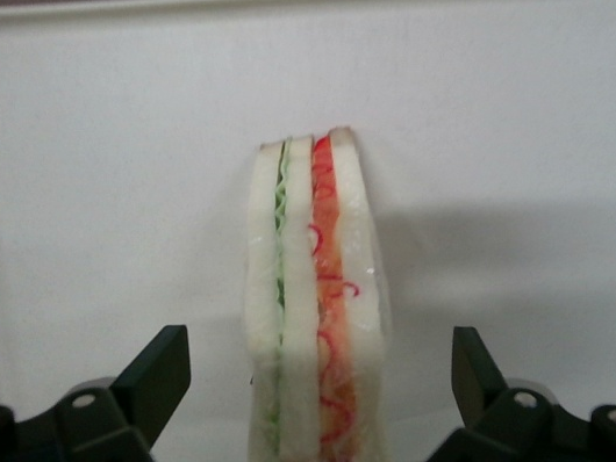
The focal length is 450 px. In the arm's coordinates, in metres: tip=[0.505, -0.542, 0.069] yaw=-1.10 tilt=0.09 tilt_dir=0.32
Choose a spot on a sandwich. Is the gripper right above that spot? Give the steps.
Sandwich: at (316, 298)
Spot straight below the gripper: (324, 333)
Offset right in the picture ≈ -0.002 m
Offset up in the picture ≈ 0.017 m
Picture right, in the arm's axes = (cos(yaw), sin(yaw)) = (cos(-1.10), sin(-1.10)) = (0.454, -0.891)
Picture up, in the arm's axes = (-sin(yaw), cos(yaw)) = (0.891, 0.454)
Move = offset right × picture right + offset up × picture up = -0.002 × (0.454, -0.891) + 0.017 × (0.891, 0.454) = (0.014, 0.010) m
New position = tip + move = (0.505, -0.542) + (0.014, 0.010) = (0.519, -0.532) m
Distance to move = √(0.014² + 0.010²) = 0.017 m
Lined up (within 0.02 m)? 0.017 < 0.02, so yes
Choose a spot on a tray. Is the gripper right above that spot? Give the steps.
Tray: at (531, 110)
Spot straight below the gripper: (324, 333)
Offset right in the picture ≈ 0.101 m
Offset up in the picture ≈ 0.086 m
Picture right, in the arm's axes = (cos(yaw), sin(yaw)) = (cos(-1.10), sin(-1.10)) = (0.454, -0.891)
Picture up, in the arm's axes = (-sin(yaw), cos(yaw)) = (0.891, 0.454)
Move = offset right × picture right + offset up × picture up = 0.101 × (0.454, -0.891) + 0.086 × (0.891, 0.454) = (0.122, -0.051) m
New position = tip + move = (0.505, -0.542) + (0.122, -0.051) = (0.627, -0.593) m
Distance to move = √(0.122² + (-0.051)²) = 0.132 m
Lined up (within 0.02 m)? 0.132 ≥ 0.02, so no
